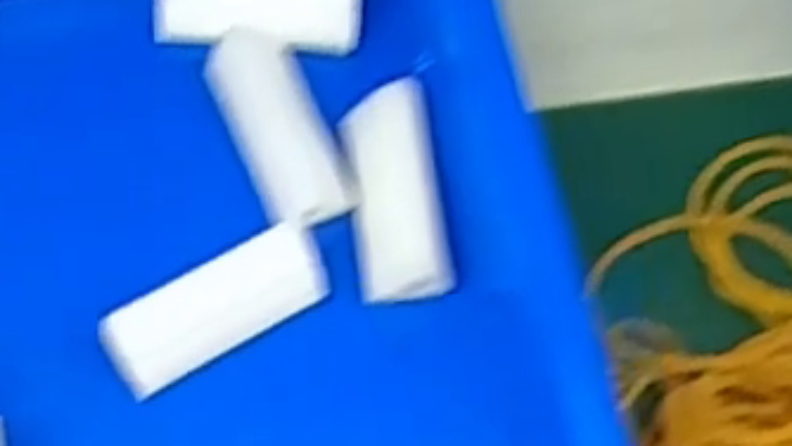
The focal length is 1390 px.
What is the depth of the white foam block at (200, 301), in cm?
29.0
